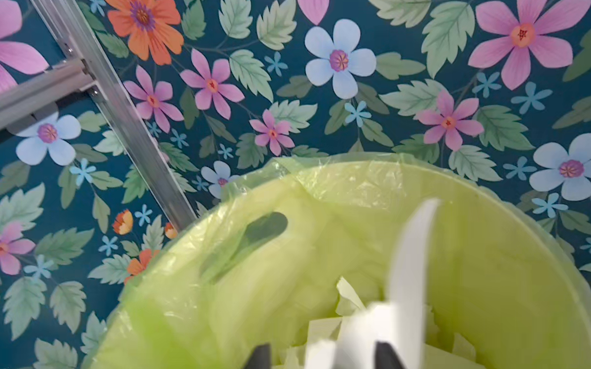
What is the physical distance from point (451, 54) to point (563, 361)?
281 mm

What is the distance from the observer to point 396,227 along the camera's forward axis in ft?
0.84

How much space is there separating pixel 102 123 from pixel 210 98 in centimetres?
18.7

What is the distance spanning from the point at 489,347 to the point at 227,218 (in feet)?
0.74

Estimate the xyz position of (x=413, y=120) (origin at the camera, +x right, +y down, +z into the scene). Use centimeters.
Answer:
(14.6, -7.4, 39.3)

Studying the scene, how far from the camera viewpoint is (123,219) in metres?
0.58

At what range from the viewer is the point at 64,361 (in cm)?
50.8

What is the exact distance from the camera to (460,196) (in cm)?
20.8

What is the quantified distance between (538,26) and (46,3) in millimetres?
585

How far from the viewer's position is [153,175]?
1.980 feet

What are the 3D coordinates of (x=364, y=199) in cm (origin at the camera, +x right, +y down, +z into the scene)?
(5.4, 1.0, 25.2)

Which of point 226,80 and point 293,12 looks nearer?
point 293,12

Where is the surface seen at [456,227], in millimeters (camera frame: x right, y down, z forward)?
(113, 28, 222)

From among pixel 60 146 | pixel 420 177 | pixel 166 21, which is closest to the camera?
pixel 420 177

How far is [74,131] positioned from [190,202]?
0.21 metres

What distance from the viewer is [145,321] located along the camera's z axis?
23.2 centimetres

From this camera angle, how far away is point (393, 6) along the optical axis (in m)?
0.33

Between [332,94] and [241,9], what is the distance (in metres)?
0.14

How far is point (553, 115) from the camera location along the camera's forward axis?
33.0 centimetres

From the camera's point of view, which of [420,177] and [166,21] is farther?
[166,21]

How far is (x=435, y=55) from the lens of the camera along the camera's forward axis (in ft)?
1.11

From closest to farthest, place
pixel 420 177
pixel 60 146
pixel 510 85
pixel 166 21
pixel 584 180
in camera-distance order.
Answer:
pixel 420 177 < pixel 510 85 < pixel 584 180 < pixel 166 21 < pixel 60 146

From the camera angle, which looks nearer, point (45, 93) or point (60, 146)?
point (45, 93)
